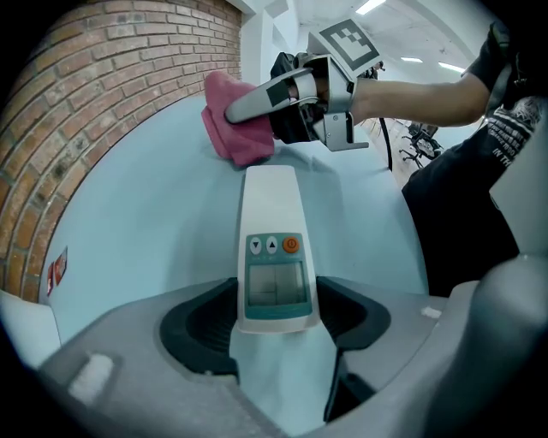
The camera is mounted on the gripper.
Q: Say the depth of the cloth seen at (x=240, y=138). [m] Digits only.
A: 0.139
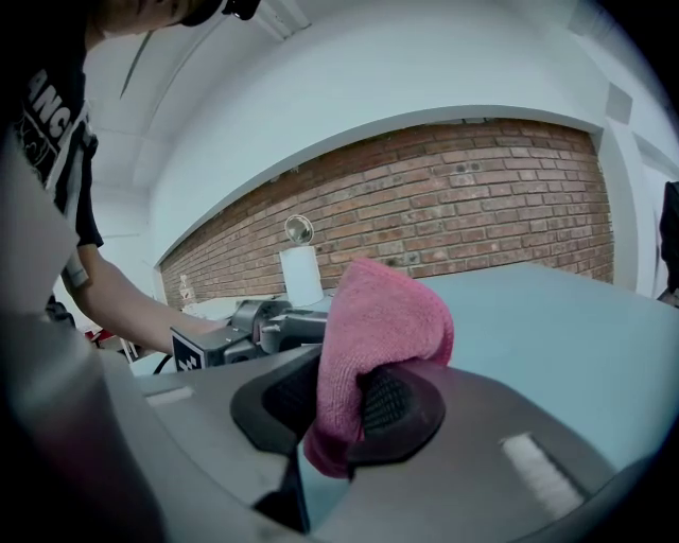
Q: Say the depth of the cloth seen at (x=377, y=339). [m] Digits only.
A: 0.082
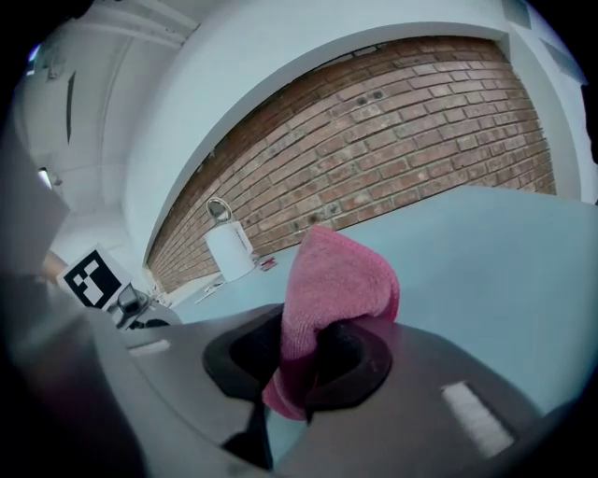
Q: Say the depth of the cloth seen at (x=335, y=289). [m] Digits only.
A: 0.079
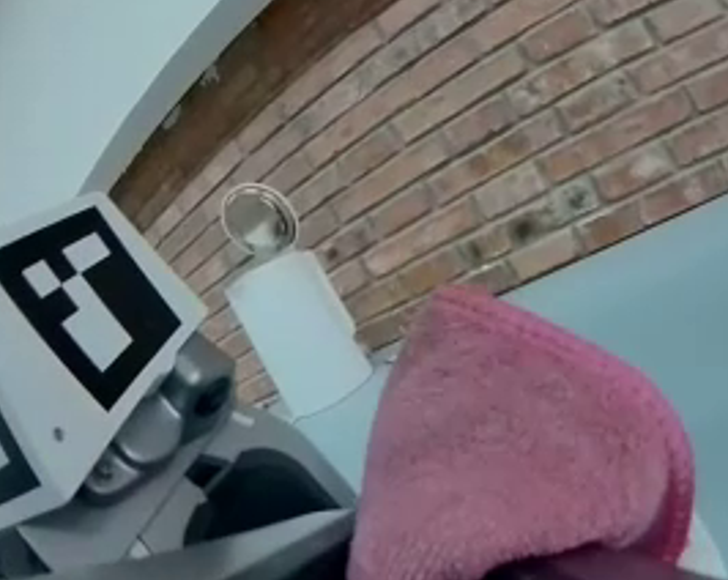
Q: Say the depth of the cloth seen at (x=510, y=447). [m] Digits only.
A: 0.080
